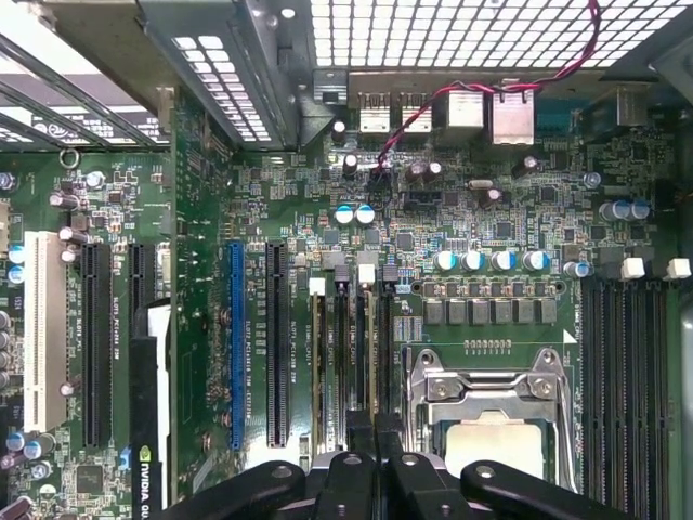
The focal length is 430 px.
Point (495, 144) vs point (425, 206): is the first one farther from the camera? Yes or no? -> No.
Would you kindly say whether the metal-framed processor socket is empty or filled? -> Filled
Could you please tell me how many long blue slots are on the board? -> One
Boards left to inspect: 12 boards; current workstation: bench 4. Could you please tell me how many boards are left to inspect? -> 12 boards
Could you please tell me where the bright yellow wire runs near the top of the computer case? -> It isn't yellow; the wire there is red and black.
